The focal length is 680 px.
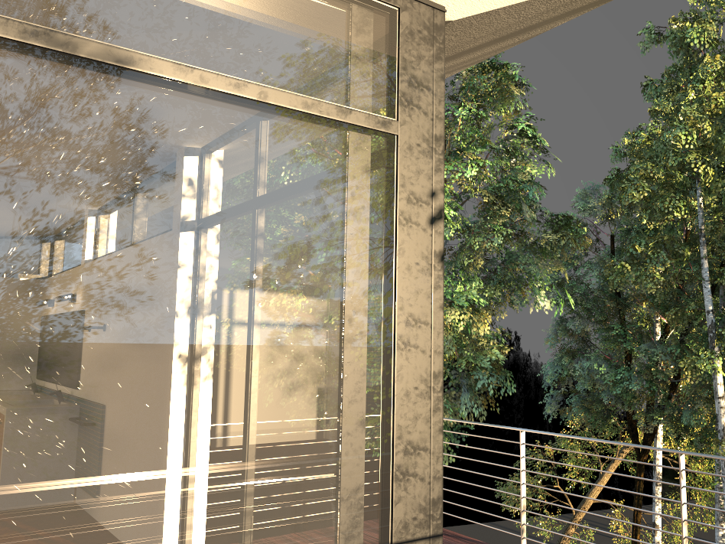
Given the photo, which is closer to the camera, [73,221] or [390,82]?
[73,221]

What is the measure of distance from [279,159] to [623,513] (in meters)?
59.1

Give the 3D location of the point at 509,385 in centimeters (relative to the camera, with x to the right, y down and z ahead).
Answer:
(198, 153, 904)

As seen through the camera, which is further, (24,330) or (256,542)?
(256,542)

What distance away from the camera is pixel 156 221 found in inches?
69.6

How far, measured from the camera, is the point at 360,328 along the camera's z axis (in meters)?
2.09

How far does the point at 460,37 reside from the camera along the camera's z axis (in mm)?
2730

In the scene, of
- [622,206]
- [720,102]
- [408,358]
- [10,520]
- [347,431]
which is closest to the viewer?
[10,520]

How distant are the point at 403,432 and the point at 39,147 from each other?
1301mm

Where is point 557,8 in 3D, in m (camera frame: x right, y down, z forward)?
(0.76, -1.02, 2.57)

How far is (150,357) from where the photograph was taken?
1732 mm

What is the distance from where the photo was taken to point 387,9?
2252mm

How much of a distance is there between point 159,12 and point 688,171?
13.4 m

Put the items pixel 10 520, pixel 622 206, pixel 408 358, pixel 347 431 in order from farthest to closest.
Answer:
1. pixel 622 206
2. pixel 408 358
3. pixel 347 431
4. pixel 10 520

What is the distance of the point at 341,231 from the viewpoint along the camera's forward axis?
6.82 ft

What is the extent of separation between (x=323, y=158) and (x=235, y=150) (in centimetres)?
28

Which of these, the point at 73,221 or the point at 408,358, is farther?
the point at 408,358

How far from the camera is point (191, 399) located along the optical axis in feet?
5.85

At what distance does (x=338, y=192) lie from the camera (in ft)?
6.84

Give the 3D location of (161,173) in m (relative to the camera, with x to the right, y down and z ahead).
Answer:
(-0.52, -0.26, 1.78)

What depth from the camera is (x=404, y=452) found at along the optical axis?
7.01 ft

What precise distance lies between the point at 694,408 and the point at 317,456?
1407 cm

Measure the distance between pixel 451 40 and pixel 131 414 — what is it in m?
1.92
